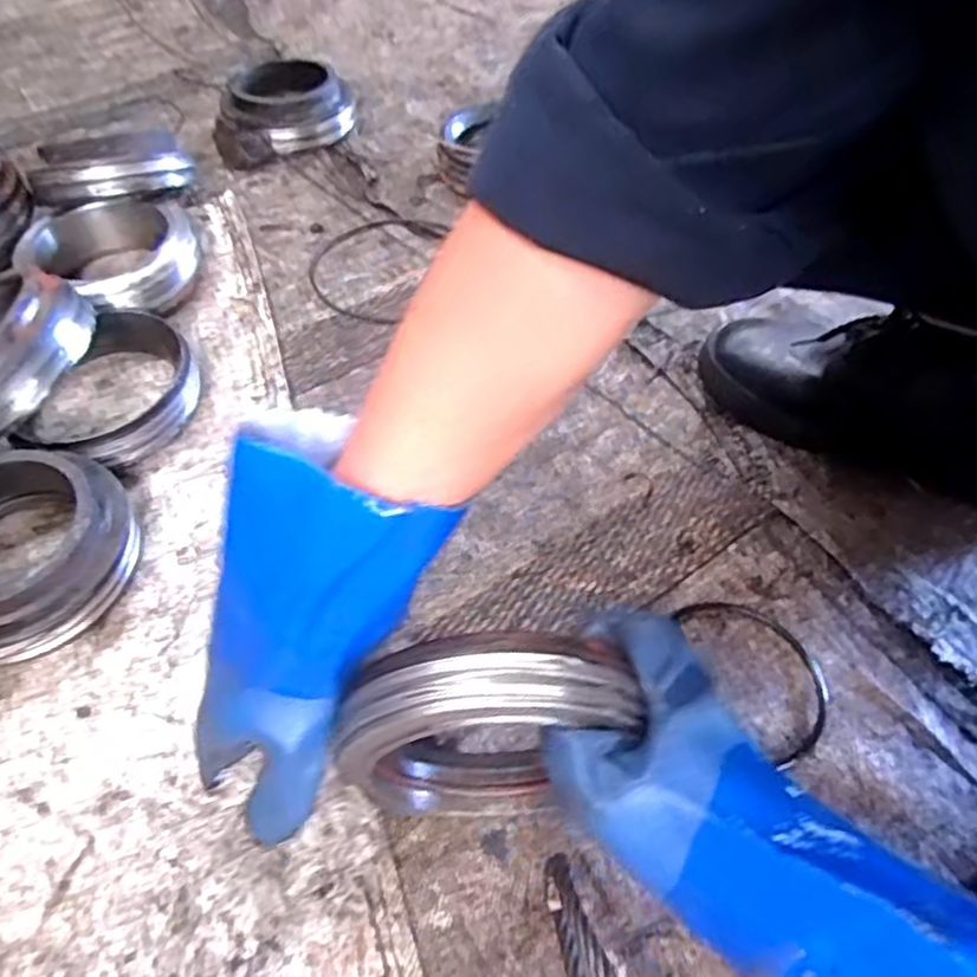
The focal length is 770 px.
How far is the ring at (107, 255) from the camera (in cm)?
72.3
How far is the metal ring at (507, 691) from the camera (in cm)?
37.9
